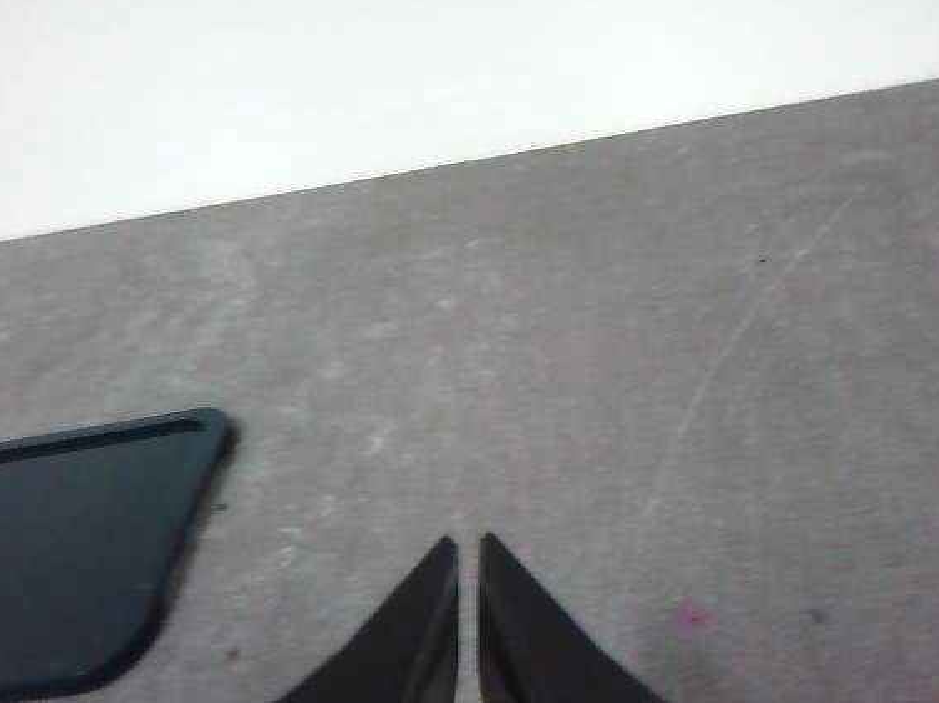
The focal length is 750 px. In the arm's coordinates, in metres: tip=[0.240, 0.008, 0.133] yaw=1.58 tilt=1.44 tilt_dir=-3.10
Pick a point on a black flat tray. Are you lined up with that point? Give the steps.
Black flat tray: at (34, 551)
Going straight down, the gripper lands: below the image
Gap right in the image ≈ -0.215 m
Gap up in the image ≈ 0.158 m
Image right, in the arm's axes = (cos(yaw), sin(yaw)) = (cos(1.58), sin(1.58)) = (-0.009, 1.000)
Image up, in the arm's axes = (-sin(yaw), cos(yaw)) = (-1.000, -0.009)
Move = gap right · image right + gap up · image up = -0.215 · (-0.009, 1.000) + 0.158 · (-1.000, -0.009) = (-0.156, -0.216) m
Target = tip + move = (0.240, 0.008) + (-0.156, -0.216) = (0.084, -0.208) m
Distance to move = √((-0.156)² + (-0.216)²) = 0.266 m
Lined up (within 0.02 m)? 0.266 ≥ 0.02, so no
